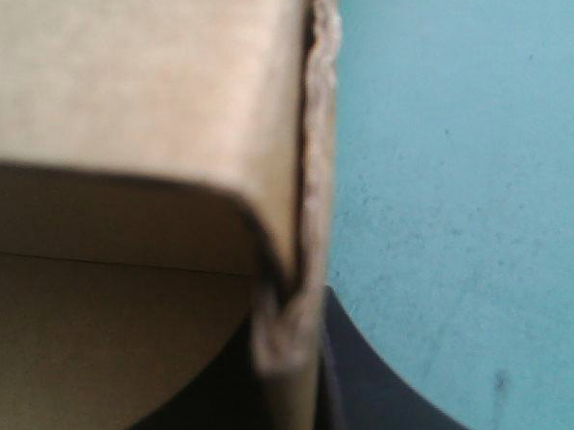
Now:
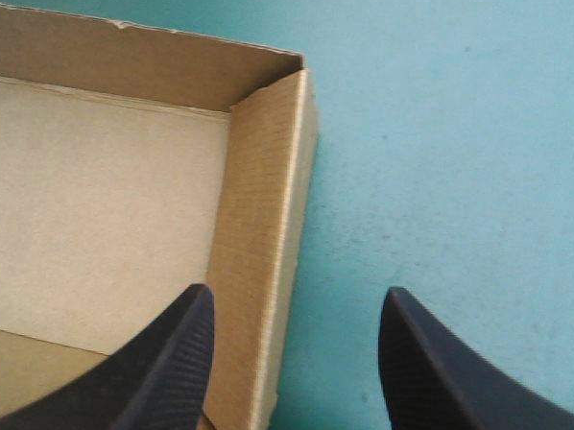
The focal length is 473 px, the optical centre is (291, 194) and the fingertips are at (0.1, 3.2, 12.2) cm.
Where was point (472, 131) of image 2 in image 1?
[549, 127]
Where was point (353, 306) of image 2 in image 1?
[417, 313]
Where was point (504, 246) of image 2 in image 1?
out of view
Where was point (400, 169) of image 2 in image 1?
[468, 162]
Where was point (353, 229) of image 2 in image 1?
[414, 223]
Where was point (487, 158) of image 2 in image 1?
[571, 153]
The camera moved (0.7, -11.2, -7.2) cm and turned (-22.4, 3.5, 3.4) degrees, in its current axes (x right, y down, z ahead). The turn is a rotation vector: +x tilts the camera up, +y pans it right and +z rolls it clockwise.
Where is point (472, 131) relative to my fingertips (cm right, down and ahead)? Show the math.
In image 1: (549, 127)
Lens distortion: small
Corrected for the turn = (549, 127) rotated by (22.4, -3.5, -3.4) degrees = (537, -95)
Parallax in y = -95 − 131 = -226 px
Pixels from centre = -95 − 194 = -289 px
Depth = (focal length × move down − pixels from centre × move ahead) ÷ parallax = (473 × (-11.2) − (-289) × (-7.2)) ÷ (-226) = (-5297.6 − 2080.8) ÷ (-226) = -7378.4 ÷ (-226) = 32.6 cm
Right of the camera = (x − centre x) × depth ÷ focal length = (472 − 291) × 32.6 ÷ 473 = 12.5 cm
Down from the camera = (y − centre y) × depth ÷ focal length = (131 − 194) × 32.6 ÷ 473 = -4.3 cm
Offset = (right, down, depth) − fingertips = (12.5, -4.3, 32.6) − (0.1, 3.2, 12.2) = (12.4, -7.5, 20.4) cm
Between the fingers? no
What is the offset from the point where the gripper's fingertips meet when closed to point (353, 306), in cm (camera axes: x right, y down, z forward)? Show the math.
In image 1: (417, 313)
Lens distortion: small
Corrected for the turn = (417, 313) rotated by (22.4, -3.5, -3.4) degrees = (385, 118)
Parallax in y = 118 − 306 = -188 px
Pixels from centre = 118 − 194 = -76 px
Depth = (focal length × move down − pixels from centre × move ahead) ÷ parallax = (473 × (-11.2) − (-76) × (-7.2)) ÷ (-188) = (-5297.6 − 547.2) ÷ (-188) = -5844.8 ÷ (-188) = 31.1 cm
Right of the camera = (x − centre x) × depth ÷ focal length = (353 − 291) × 31.1 ÷ 473 = 4.1 cm
Down from the camera = (y − centre y) × depth ÷ focal length = (306 − 194) × 31.1 ÷ 473 = 7.4 cm
Offset = (right, down, depth) − fingertips = (4.1, 7.4, 31.1) − (0.1, 3.2, 12.2) = (4.0, 4.2, 18.9) cm
Between the fingers? no
